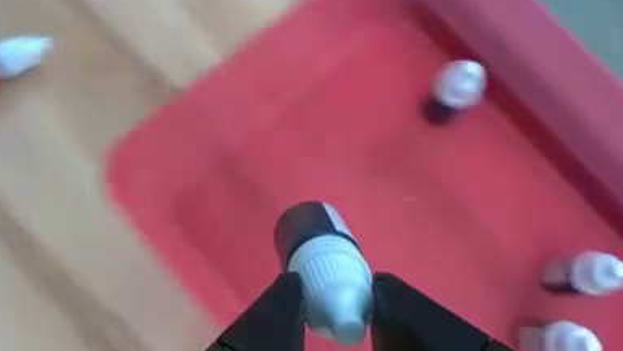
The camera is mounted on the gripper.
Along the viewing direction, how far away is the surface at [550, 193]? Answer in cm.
It's 27.7 centimeters away.
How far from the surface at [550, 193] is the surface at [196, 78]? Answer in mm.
Just about 195 millimeters.
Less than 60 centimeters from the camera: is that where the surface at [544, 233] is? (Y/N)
Y
